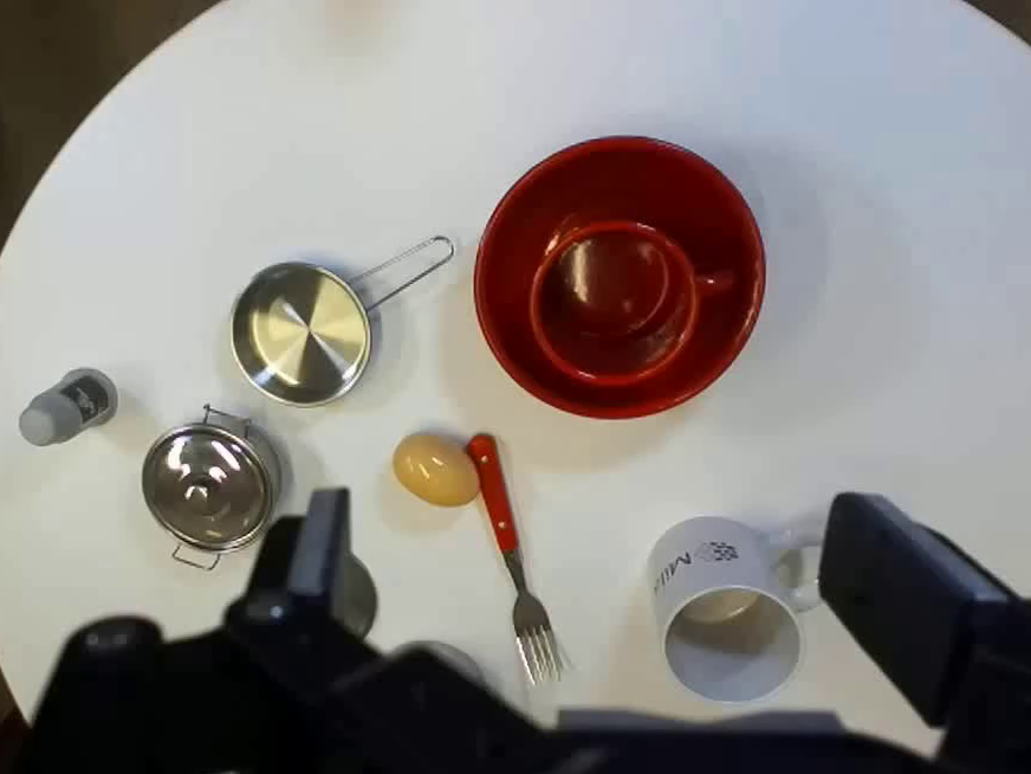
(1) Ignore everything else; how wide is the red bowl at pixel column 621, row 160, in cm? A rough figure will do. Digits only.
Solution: 16
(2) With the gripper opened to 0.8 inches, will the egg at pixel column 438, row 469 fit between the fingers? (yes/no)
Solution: No.
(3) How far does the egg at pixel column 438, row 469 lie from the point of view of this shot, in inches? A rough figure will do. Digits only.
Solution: 22
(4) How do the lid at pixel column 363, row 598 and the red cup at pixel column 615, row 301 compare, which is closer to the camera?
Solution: red cup
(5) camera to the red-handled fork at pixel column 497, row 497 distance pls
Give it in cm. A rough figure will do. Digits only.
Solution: 60
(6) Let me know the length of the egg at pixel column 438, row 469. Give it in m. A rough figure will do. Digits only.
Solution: 0.06
